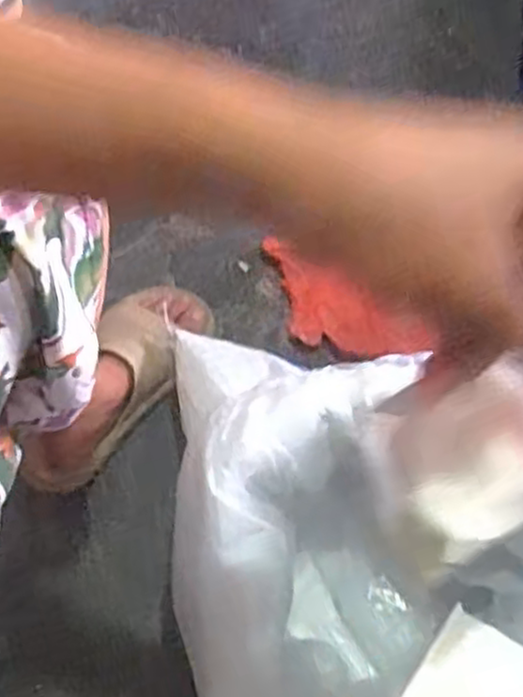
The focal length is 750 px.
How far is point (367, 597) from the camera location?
0.685 m

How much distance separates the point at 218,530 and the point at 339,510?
205mm

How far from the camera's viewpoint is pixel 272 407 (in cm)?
53.5

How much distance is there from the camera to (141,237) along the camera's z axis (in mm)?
831

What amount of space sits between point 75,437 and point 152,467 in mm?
105

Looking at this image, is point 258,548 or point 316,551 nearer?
point 258,548

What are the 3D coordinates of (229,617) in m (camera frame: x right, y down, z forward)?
(-0.024, 0.189, 0.527)

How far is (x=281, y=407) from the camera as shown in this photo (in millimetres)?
534

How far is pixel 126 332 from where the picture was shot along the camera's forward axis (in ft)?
2.318

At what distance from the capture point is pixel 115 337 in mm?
702

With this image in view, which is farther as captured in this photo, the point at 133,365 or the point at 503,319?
the point at 133,365

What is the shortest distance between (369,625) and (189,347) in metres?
0.293

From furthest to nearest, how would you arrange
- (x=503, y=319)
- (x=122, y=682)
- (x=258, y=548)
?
(x=122, y=682), (x=258, y=548), (x=503, y=319)

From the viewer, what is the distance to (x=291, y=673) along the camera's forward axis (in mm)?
530

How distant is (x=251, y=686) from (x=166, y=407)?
301 millimetres

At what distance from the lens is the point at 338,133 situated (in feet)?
0.644

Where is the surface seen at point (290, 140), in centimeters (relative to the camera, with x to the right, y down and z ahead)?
(0.7, -5.5, 19.8)

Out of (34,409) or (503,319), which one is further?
(34,409)

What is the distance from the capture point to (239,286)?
0.820 meters

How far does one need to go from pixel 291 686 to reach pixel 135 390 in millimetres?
310

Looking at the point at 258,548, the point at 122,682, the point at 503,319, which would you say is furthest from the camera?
the point at 122,682

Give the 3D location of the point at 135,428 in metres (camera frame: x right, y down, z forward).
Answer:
(-0.128, 0.081, 0.749)

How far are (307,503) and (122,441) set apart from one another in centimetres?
19.7
